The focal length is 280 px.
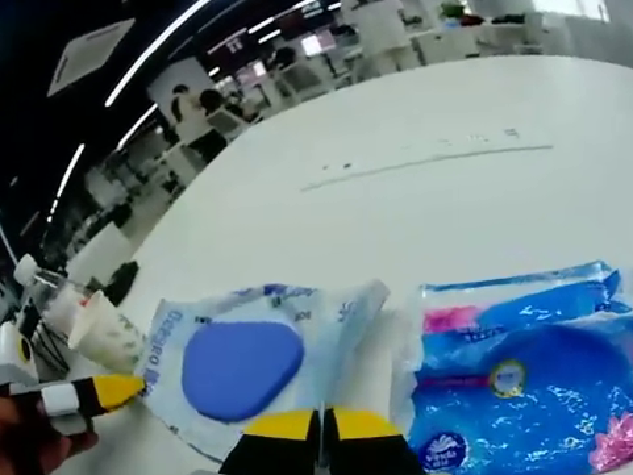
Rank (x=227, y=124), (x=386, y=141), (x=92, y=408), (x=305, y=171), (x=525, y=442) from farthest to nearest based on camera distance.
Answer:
1. (x=227, y=124)
2. (x=305, y=171)
3. (x=386, y=141)
4. (x=92, y=408)
5. (x=525, y=442)

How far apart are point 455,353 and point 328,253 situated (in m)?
0.14

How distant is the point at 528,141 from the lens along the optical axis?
219mm

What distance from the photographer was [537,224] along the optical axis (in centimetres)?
14.9

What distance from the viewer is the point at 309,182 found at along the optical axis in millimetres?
345

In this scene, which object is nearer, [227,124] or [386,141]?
[386,141]

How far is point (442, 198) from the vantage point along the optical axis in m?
0.21

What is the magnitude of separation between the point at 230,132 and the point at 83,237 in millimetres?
3605

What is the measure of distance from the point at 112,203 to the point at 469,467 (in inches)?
225.98

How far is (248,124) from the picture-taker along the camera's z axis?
241.6 cm

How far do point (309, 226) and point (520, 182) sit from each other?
198 millimetres

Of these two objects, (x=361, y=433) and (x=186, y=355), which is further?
(x=186, y=355)

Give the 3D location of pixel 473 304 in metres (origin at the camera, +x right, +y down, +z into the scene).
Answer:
(0.087, 0.035, 0.134)

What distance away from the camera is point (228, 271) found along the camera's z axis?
0.28 m

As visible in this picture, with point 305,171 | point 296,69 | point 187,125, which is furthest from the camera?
point 187,125

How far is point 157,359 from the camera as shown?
19.9cm

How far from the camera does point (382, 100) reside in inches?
20.10

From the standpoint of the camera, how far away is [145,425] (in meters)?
0.17

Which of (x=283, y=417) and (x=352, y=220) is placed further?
(x=352, y=220)

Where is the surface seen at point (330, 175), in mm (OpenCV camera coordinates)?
(17, -75, 330)

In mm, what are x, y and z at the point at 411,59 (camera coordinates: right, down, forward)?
(850, -1665, 2077)

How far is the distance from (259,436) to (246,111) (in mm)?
2840

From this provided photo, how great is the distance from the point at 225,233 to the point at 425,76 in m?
0.58
